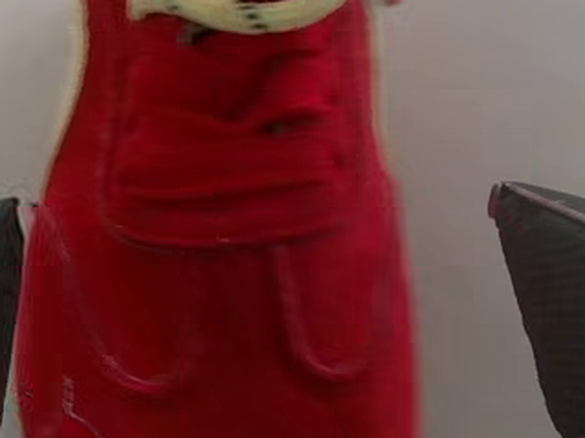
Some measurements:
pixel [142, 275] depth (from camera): 114 mm
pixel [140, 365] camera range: 113 mm
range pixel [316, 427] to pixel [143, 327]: 31 mm
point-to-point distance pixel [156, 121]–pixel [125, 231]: 19 mm
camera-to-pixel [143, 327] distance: 114 mm
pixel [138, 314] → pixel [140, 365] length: 8 mm
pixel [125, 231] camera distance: 116 mm
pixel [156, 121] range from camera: 115 mm
